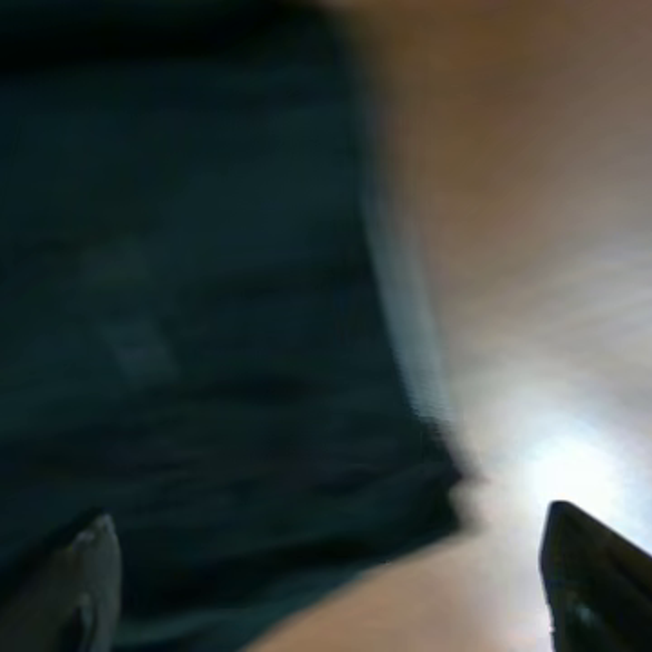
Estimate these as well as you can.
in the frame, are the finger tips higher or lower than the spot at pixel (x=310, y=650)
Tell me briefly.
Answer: In the frame, the finger tips appear higher than the spot at pixel (x=310, y=650).
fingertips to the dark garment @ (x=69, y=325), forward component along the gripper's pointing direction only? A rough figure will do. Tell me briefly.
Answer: Approx. 0.13 metres.
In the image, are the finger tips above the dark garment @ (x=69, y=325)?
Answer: No.
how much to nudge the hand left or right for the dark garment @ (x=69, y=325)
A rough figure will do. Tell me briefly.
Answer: 0.10 metres to the left or so.
